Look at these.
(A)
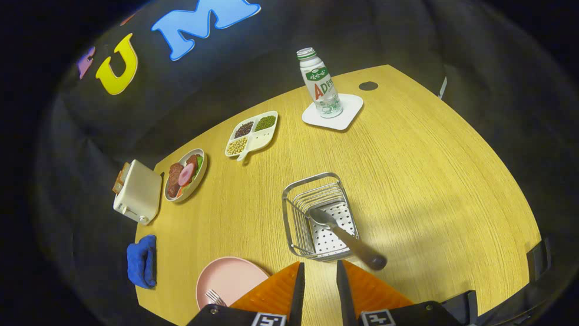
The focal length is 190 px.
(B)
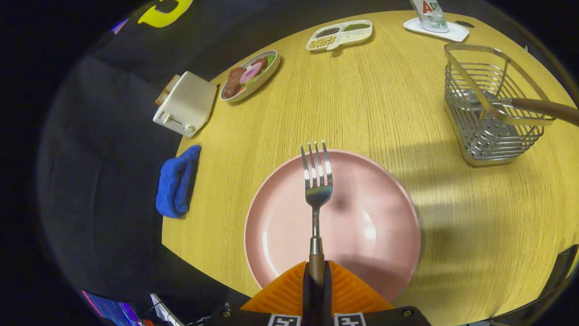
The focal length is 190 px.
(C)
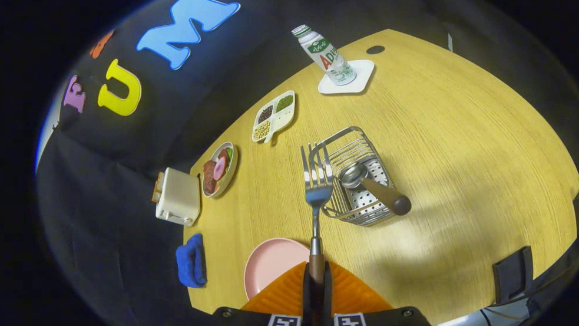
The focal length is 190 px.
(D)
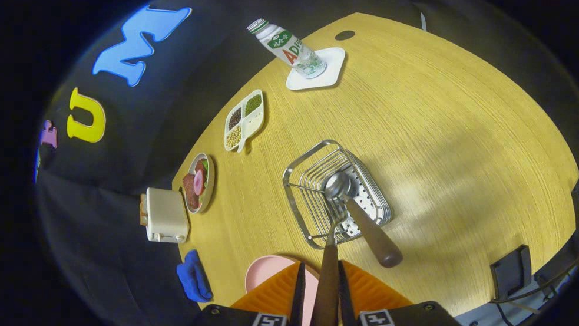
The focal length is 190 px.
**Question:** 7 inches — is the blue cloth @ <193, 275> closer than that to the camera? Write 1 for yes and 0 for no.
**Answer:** 0

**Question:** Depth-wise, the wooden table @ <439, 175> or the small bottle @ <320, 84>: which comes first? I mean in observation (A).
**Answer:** The wooden table

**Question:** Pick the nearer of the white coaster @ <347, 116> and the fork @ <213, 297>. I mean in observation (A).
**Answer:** The fork

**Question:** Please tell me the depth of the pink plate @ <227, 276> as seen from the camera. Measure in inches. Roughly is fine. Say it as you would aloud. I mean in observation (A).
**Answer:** Ten inches

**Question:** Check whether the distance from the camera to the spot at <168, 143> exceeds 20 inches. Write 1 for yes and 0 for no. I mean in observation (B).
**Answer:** 1

